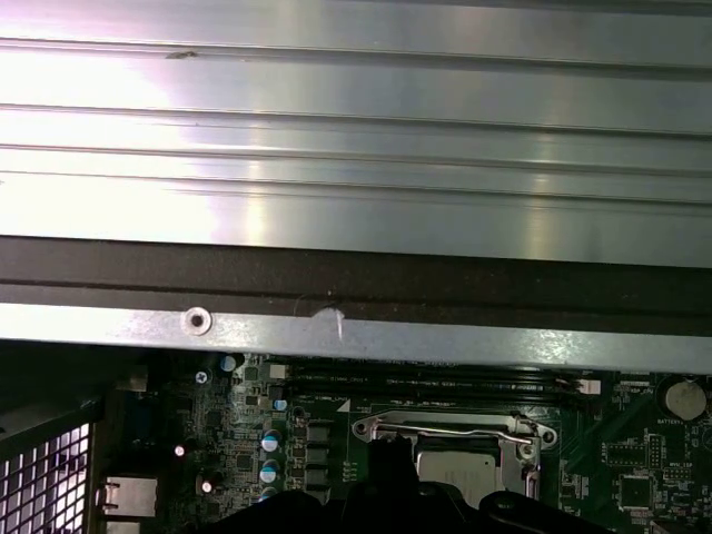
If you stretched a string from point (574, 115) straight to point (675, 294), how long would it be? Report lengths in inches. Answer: Roughly 7.7 inches in a straight line.
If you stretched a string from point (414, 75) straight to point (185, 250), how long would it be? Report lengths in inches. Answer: Roughly 8.2 inches in a straight line.
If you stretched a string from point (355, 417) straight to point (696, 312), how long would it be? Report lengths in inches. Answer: Roughly 6.7 inches in a straight line.
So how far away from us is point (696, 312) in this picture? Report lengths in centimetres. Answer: Roughly 7.6 centimetres from the viewpoint.
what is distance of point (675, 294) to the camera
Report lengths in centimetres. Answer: Its depth is about 7.5 centimetres.
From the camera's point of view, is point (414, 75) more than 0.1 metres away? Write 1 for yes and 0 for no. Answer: 1
